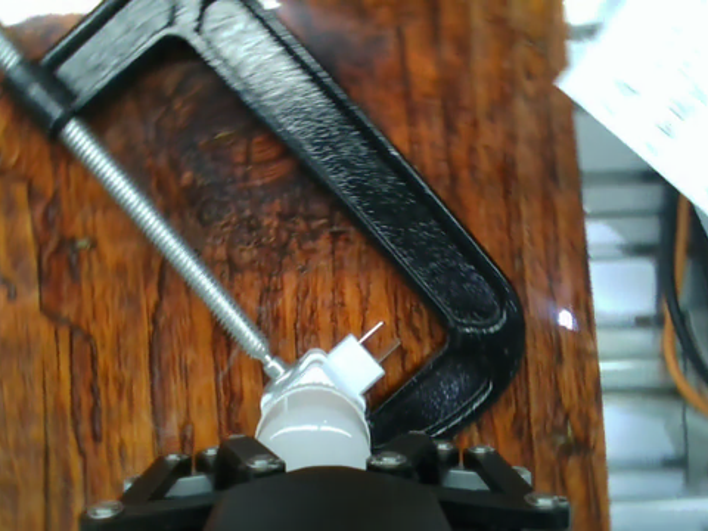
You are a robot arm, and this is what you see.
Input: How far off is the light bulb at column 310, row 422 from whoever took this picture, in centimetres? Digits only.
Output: 24.2
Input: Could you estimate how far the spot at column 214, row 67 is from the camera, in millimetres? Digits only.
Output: 355
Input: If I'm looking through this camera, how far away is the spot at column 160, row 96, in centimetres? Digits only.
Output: 36.5
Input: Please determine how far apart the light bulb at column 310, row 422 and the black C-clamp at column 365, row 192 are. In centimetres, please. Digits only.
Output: 15.5
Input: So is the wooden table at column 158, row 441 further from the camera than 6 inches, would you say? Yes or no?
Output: yes
